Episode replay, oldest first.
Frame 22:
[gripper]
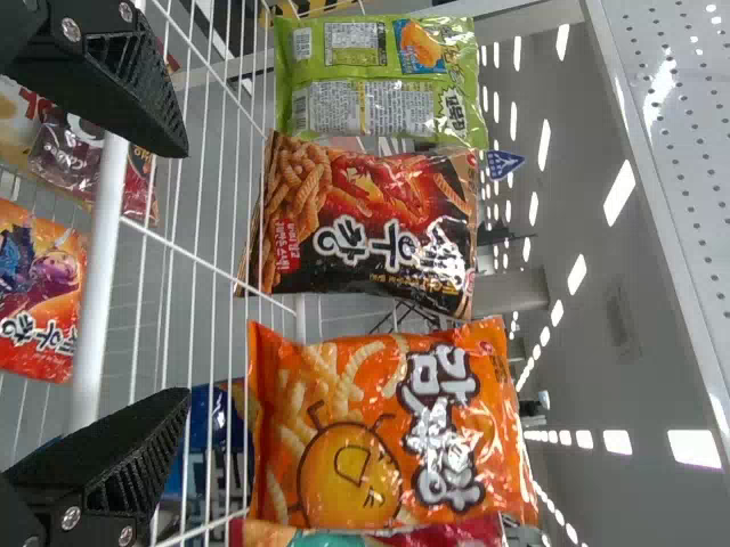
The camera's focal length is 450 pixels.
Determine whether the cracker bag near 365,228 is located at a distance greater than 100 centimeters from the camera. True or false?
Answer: False
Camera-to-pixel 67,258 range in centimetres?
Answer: About 46.4 centimeters
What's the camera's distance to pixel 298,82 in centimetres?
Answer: About 47.6 centimeters
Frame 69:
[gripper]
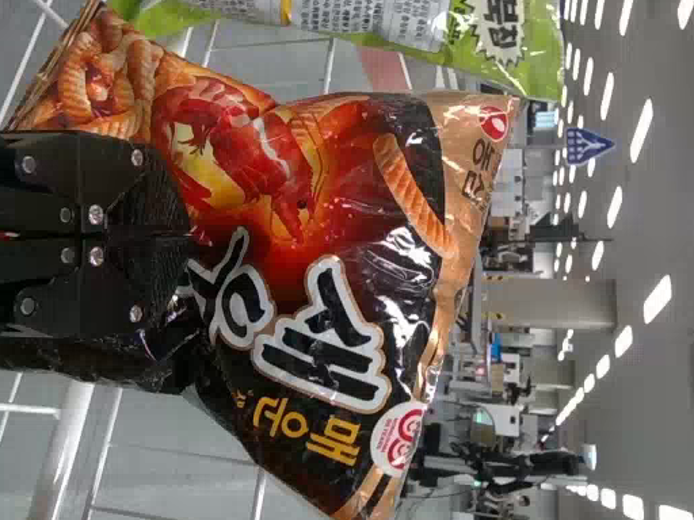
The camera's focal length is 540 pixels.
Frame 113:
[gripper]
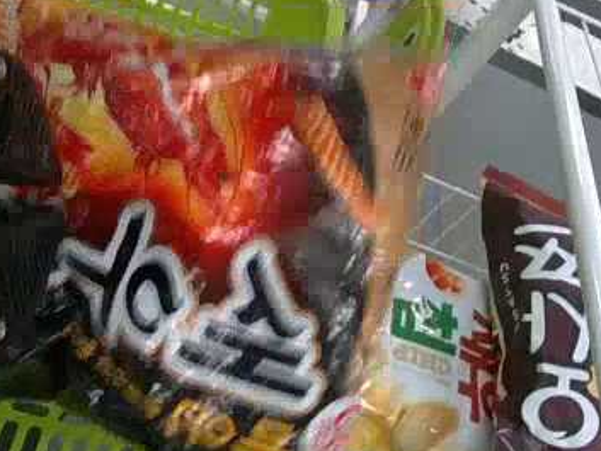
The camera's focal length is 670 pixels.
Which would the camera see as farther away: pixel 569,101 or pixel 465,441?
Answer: Pixel 465,441
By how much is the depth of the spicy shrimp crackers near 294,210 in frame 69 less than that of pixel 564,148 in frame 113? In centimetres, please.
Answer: 9.3 centimeters
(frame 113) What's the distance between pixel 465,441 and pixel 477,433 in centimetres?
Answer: About 1.0 centimeters
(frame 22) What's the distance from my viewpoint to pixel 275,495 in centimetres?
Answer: About 31.3 centimeters
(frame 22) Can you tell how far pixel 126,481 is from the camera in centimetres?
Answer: About 9.8 centimeters
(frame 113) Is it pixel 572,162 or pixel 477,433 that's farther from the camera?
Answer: Pixel 477,433
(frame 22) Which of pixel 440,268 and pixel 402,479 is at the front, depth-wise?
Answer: Pixel 402,479
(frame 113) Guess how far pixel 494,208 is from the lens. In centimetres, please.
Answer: About 50.8 centimeters
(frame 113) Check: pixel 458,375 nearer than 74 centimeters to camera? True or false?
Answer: True
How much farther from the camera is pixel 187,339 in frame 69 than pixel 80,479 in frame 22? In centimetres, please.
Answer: 9.8 centimeters
